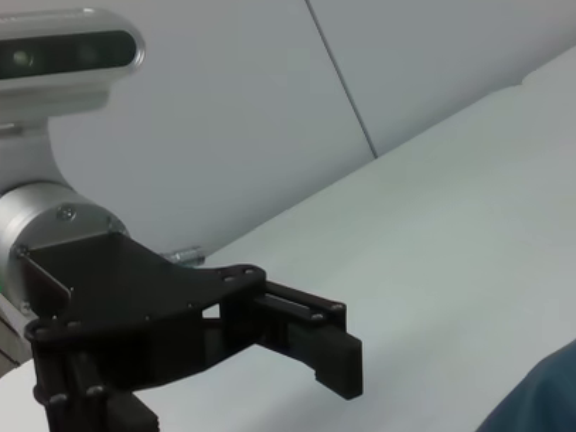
Pixel (361,88) — depth in mm?
880 mm.
What's the distance to pixel (483,325) from the camera position in mm?
504 mm.
Please report the distance between the lens and pixel (286,149). [mm]
869 mm.
How far is pixel (377,108) from me, looking through this camera in mm?
891 mm.
